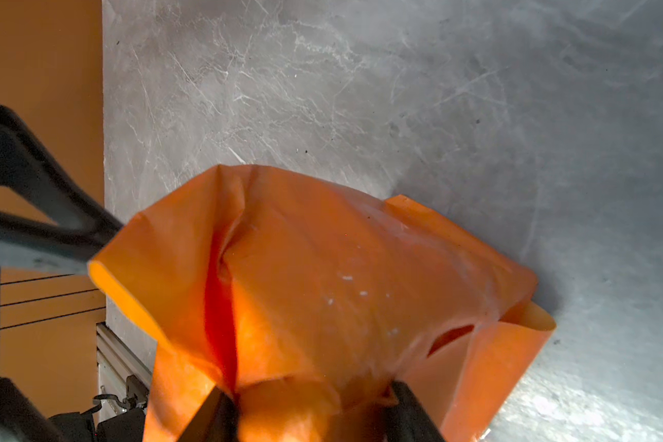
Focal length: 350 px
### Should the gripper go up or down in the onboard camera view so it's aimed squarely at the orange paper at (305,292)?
up

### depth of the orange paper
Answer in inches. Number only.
3.5

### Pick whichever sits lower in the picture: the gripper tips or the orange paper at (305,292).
the gripper tips

